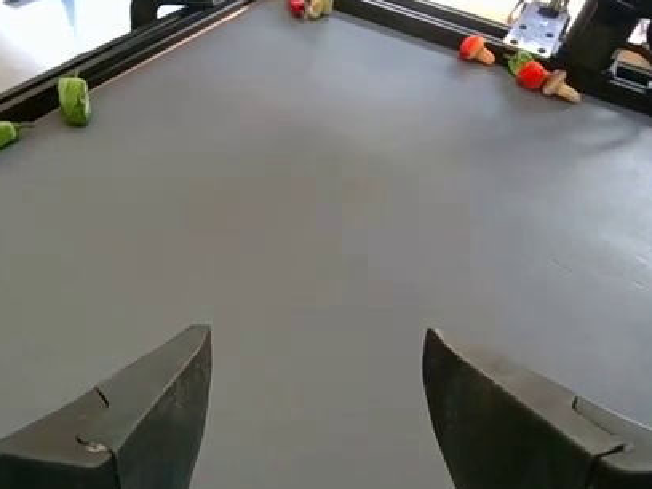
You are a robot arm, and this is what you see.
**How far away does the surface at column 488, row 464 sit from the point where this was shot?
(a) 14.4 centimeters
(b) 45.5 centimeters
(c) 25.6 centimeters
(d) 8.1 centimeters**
d

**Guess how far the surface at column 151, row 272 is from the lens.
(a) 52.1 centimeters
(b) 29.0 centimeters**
b

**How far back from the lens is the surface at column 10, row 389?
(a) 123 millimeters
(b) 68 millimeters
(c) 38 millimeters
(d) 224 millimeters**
d

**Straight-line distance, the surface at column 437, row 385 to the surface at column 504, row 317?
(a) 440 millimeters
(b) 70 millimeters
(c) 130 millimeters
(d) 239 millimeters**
d

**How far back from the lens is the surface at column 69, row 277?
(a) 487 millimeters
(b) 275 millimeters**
b

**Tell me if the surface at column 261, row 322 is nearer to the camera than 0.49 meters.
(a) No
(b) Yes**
b

